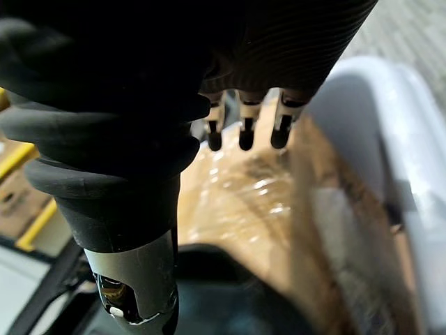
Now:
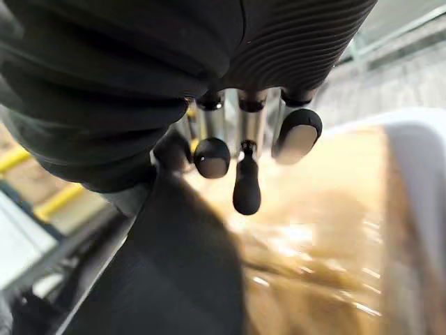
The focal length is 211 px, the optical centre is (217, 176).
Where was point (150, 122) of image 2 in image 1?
on the gripper
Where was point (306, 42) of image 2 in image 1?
on the gripper
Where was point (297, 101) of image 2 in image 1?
on the gripper
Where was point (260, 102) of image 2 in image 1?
on the gripper
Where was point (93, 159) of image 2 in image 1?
on the gripper
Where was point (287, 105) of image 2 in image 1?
on the gripper
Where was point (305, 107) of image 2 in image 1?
on the gripper
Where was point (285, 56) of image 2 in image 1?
on the gripper
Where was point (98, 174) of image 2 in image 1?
on the gripper
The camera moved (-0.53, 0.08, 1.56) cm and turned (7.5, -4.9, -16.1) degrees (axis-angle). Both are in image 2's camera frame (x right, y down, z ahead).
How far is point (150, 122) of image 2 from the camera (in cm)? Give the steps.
In image 1: it moves with the camera, so can't triangulate
Depth by eye: about 5.8 cm
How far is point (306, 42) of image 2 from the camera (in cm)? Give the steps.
In image 1: it moves with the camera, so can't triangulate
Depth by eye: about 6.0 cm
